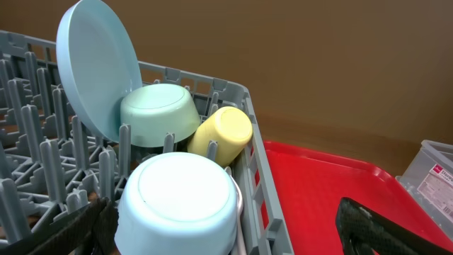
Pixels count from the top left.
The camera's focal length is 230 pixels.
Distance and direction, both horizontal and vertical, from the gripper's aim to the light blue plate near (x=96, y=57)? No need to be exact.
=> 17 centimetres to the left, then 2 centimetres up
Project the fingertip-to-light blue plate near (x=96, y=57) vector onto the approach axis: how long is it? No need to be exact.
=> 24 centimetres
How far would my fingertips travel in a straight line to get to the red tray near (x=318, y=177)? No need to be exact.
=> 37 centimetres
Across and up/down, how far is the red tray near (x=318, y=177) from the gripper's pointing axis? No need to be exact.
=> 17 centimetres to the right, then 19 centimetres down
